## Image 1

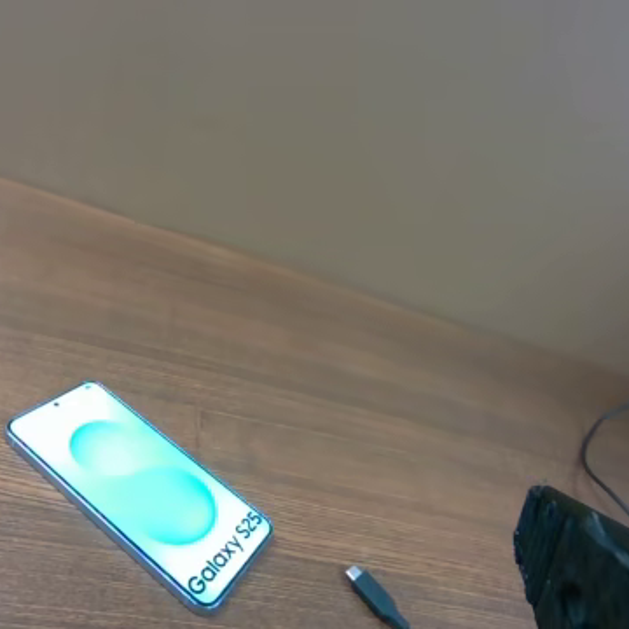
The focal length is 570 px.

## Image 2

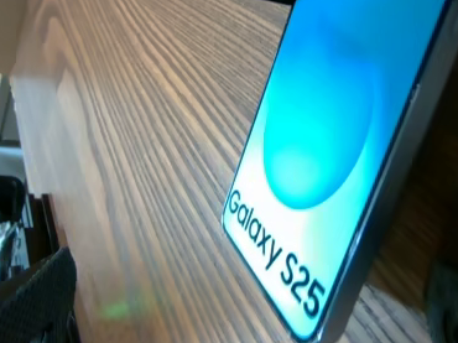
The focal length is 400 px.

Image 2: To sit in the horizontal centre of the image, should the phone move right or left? left
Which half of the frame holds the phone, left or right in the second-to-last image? left
